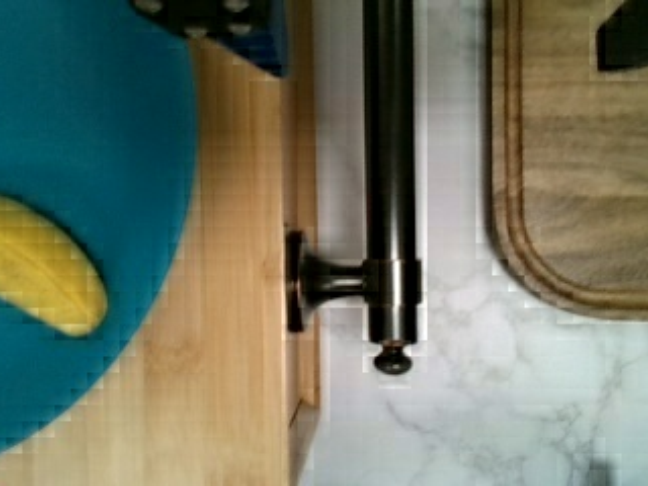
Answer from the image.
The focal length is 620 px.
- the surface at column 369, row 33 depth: 26.1 cm
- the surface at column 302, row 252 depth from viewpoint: 25.5 cm
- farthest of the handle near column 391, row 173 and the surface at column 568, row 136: the surface at column 568, row 136
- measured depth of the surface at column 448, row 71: 34.3 cm
